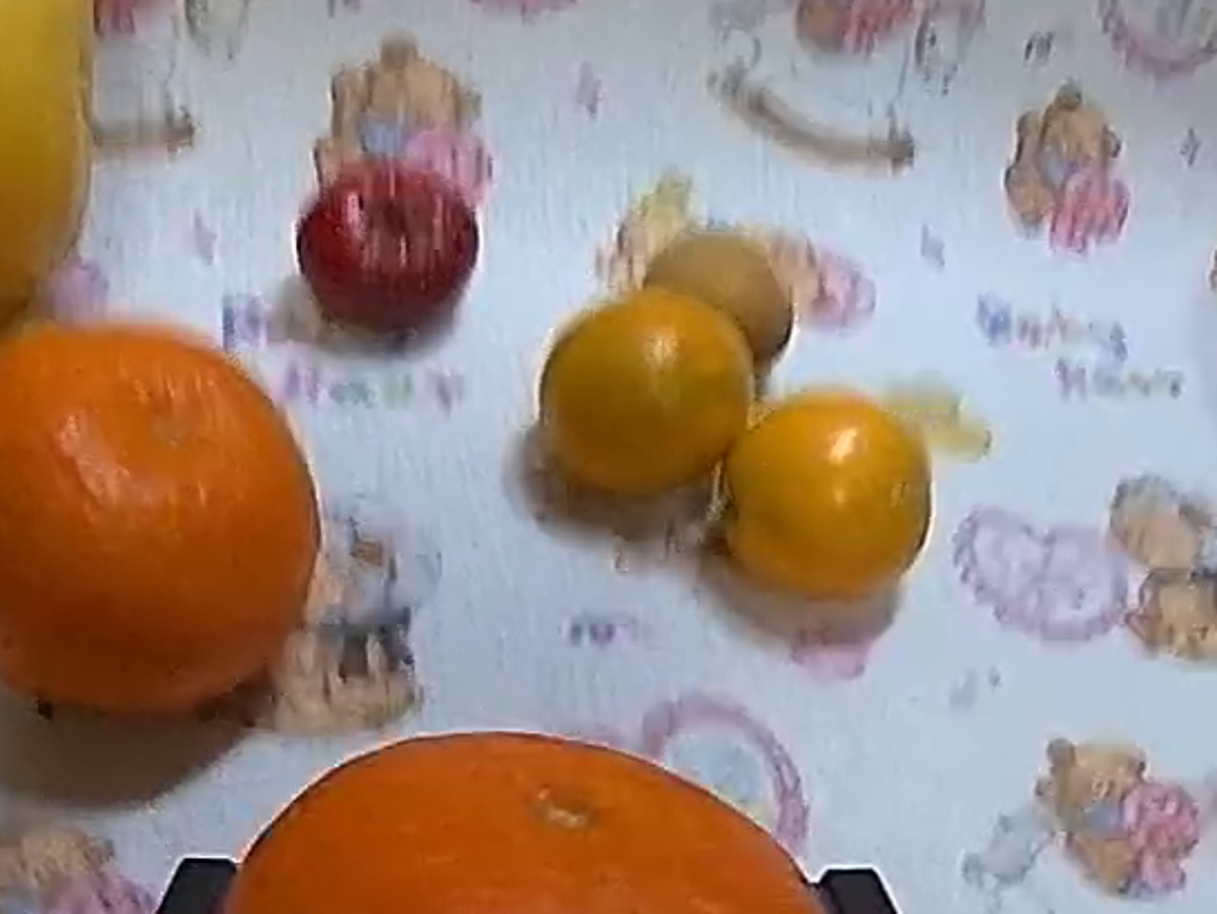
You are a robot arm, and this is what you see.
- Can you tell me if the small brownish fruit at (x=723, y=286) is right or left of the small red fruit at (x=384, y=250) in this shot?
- right
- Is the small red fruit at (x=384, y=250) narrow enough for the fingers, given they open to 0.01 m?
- no
